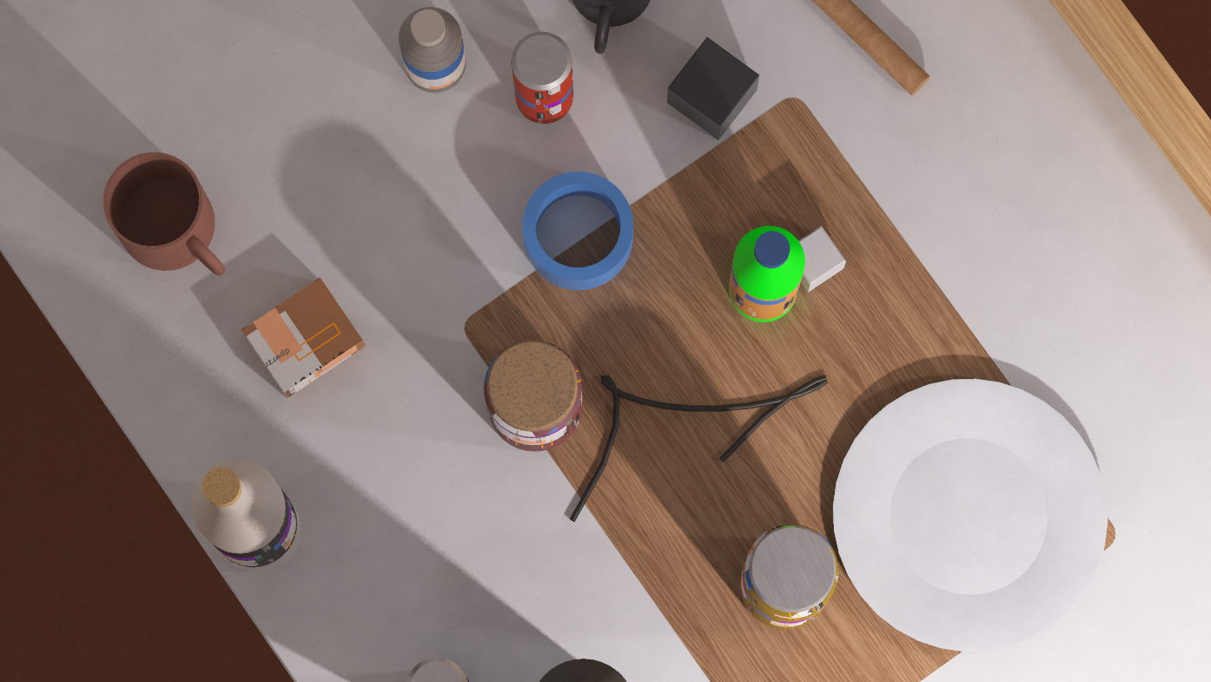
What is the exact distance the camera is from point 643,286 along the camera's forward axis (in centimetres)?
314.1

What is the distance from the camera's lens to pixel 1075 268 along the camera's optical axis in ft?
10.313

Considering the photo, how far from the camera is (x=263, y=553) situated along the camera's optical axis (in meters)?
2.984

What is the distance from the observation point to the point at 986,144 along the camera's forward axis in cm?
316.3

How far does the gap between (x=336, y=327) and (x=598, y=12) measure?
0.369 metres

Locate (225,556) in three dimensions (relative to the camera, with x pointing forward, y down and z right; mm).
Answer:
(3052, 189, -333)

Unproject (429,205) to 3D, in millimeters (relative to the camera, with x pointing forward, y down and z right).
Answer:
(3154, -123, -159)

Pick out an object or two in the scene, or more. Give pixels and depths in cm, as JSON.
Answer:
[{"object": "mug", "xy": [161, 213], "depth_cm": 314.9}]

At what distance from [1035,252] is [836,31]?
27.2cm

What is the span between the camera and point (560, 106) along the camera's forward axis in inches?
122.62

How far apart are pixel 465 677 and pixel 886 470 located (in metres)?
0.433

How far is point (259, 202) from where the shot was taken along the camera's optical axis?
3.155 metres

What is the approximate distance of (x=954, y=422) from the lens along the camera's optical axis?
311.1 cm

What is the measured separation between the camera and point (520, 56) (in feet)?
9.973

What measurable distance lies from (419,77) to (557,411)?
345 millimetres
